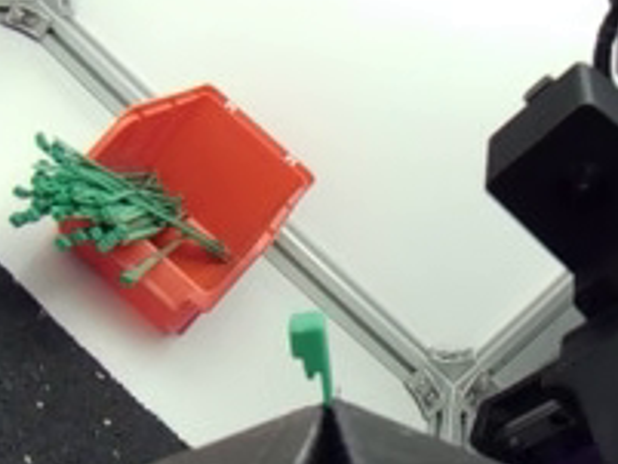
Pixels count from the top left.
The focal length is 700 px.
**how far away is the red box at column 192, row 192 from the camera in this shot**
About 68.3 centimetres.

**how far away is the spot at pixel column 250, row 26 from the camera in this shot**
About 76.1 centimetres.

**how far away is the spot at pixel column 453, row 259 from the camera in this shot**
About 78.1 centimetres.

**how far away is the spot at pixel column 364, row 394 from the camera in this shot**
About 69.6 centimetres.

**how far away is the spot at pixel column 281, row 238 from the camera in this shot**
About 77.8 centimetres.

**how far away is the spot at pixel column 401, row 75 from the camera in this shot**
About 74.1 centimetres.

